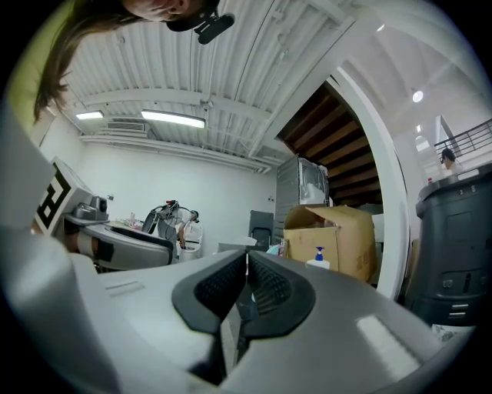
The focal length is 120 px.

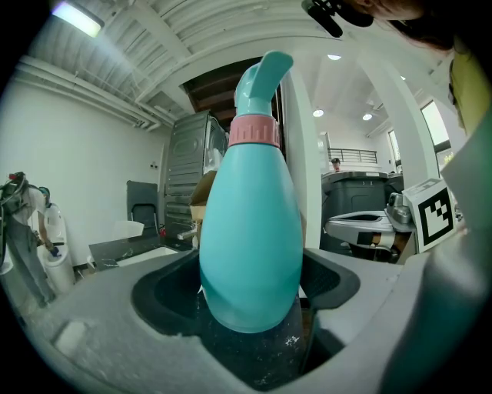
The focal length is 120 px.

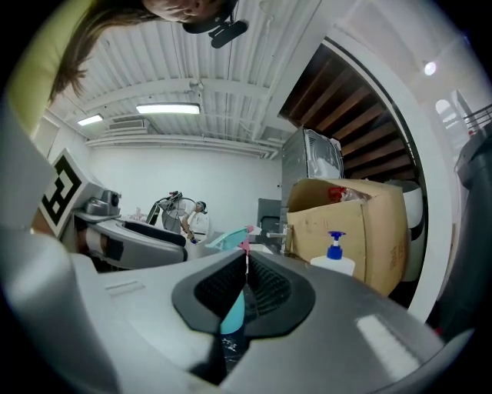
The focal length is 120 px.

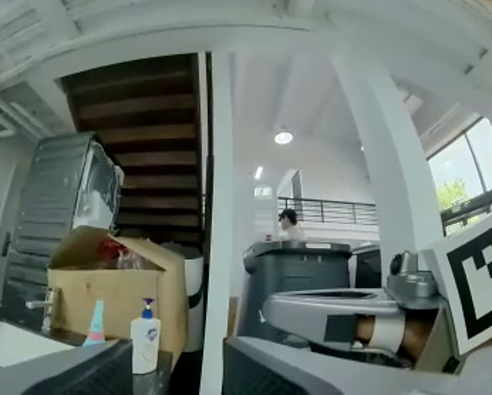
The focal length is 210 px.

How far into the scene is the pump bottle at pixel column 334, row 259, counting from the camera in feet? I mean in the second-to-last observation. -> 0.6 feet.
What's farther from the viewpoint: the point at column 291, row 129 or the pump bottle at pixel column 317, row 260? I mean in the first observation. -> The point at column 291, row 129.
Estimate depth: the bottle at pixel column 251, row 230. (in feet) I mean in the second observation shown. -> 0.2 feet.
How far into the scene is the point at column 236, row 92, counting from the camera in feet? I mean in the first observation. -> 4.6 feet.
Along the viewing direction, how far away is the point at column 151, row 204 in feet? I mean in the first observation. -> 7.4 feet.
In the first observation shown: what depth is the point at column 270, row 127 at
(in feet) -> 5.7 feet.
